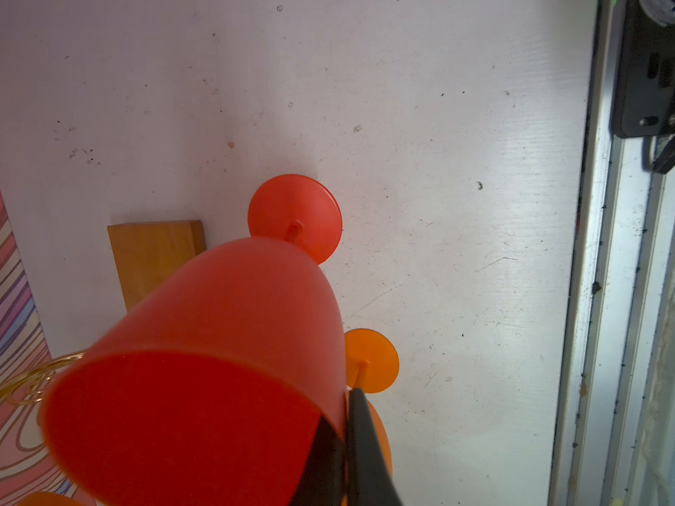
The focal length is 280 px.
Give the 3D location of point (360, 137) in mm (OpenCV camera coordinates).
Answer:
(22, -104, 270)

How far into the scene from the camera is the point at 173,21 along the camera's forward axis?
0.946 ft

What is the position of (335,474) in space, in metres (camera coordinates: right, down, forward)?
(0.000, 0.046, 0.064)

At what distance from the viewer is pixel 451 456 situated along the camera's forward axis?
0.323m

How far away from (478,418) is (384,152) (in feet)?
0.918

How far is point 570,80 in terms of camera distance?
22.3 cm

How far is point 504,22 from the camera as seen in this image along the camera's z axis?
22.4 centimetres

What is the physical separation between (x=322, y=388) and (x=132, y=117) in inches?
15.38

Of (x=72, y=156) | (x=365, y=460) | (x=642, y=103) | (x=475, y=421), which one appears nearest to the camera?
(x=365, y=460)

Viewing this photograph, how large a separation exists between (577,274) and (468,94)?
0.583 ft

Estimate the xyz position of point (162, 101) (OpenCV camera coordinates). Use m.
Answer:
(-0.196, -0.159, 0.312)

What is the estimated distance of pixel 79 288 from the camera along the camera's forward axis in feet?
1.338

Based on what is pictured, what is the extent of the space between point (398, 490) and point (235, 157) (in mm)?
417

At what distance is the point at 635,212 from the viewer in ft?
0.762

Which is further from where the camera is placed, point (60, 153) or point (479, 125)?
point (60, 153)

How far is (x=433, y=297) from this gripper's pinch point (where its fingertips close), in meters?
0.215

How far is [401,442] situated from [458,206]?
26.2 cm

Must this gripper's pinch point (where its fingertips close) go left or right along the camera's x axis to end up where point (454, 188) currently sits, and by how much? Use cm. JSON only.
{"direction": "right", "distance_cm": 10.9}

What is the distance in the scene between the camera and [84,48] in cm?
32.1

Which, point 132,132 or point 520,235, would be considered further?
point 132,132

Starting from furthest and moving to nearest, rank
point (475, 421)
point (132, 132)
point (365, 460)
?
point (132, 132)
point (475, 421)
point (365, 460)

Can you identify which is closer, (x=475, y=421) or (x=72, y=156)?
(x=475, y=421)

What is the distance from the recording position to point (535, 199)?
247 millimetres

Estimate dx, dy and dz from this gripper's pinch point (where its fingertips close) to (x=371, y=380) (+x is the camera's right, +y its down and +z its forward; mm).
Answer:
(39, 85, 224)

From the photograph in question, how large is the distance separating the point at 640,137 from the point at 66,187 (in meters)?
0.615

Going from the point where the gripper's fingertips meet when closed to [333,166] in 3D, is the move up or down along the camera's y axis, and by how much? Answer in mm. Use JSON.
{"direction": "up", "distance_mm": 130}

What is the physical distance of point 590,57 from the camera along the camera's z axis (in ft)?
0.711
